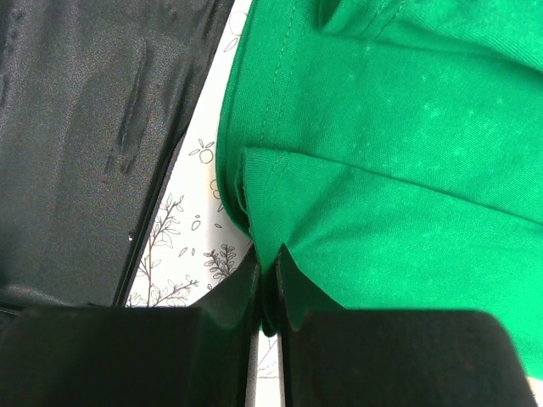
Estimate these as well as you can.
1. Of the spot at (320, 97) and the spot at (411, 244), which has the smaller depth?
spot at (320, 97)
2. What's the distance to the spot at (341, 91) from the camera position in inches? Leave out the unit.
5
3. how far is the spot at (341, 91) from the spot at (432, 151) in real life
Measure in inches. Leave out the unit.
2
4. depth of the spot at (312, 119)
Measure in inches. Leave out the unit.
5
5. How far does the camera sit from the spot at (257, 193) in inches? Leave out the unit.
5
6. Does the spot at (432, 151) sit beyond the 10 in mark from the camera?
no
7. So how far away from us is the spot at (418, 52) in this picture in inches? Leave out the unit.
5
